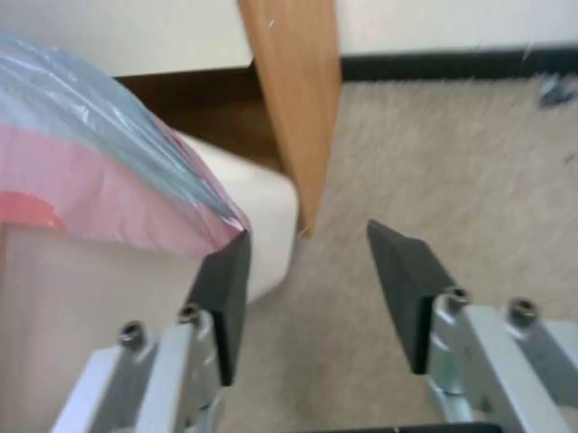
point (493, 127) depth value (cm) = 54
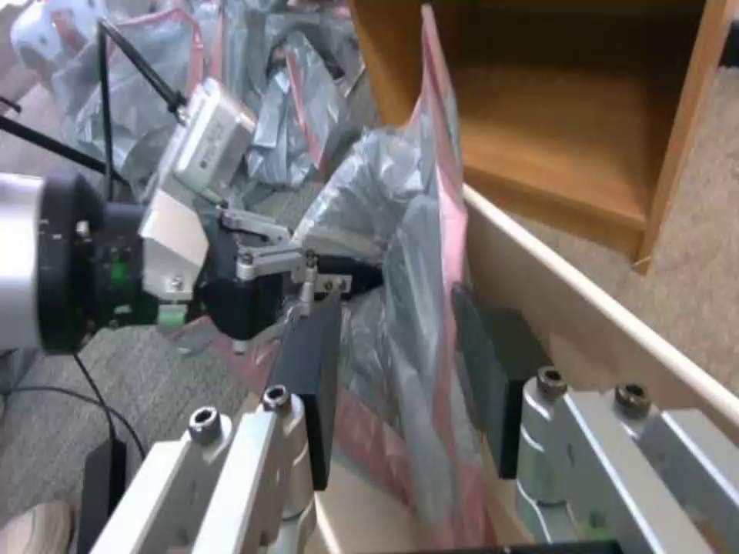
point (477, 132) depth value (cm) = 60
